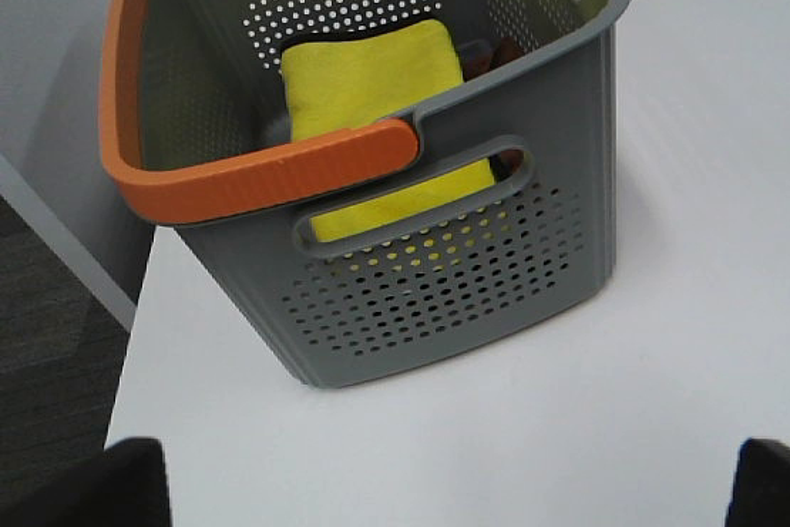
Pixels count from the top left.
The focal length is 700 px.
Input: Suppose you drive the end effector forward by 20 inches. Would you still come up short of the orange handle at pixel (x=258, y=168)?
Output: No.
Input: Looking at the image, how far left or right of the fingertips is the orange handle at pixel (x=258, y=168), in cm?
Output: Looks like 7.6 centimeters to the left.
